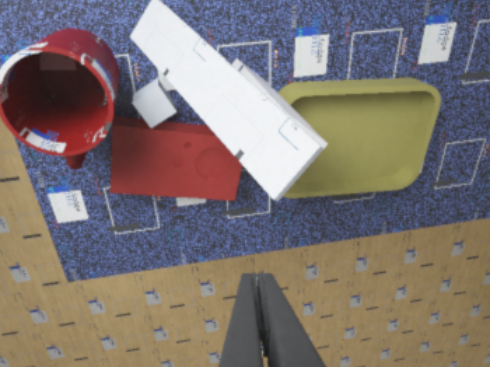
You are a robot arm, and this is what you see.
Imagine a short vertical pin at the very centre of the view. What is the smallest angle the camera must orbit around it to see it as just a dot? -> 32 deg
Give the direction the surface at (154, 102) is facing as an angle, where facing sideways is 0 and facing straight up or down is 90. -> 90 deg
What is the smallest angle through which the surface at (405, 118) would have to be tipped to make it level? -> 0 deg
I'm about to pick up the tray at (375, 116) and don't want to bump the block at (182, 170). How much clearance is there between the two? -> 3.5 centimetres
